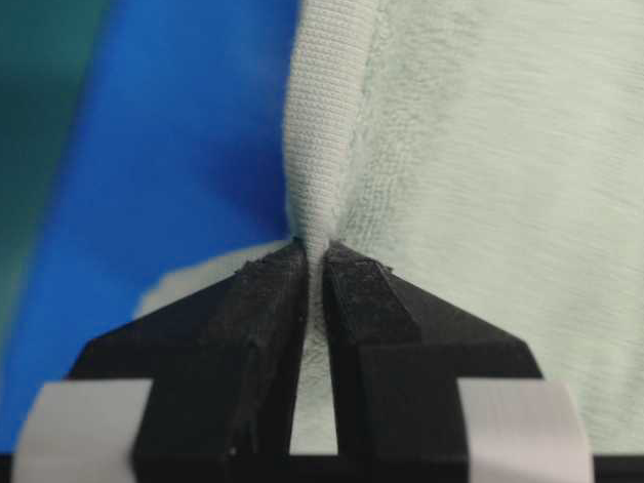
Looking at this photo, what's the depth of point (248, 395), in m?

roughly 0.083 m

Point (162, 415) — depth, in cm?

roughly 7.3 cm

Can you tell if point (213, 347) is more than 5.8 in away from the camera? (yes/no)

no

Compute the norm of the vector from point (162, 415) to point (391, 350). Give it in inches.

roughly 1.3 in

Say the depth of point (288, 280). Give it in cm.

roughly 12.6 cm

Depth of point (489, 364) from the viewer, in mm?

roughly 87 mm

